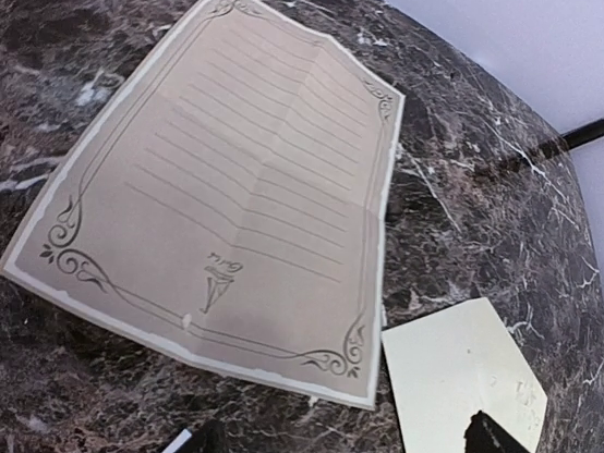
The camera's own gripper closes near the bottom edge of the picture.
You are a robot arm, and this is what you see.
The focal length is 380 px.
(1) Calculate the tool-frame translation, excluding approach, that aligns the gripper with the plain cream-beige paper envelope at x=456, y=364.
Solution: Right: 3.5 inches and down: 4.5 inches.
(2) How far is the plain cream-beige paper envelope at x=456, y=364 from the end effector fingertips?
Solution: 8.2 inches.
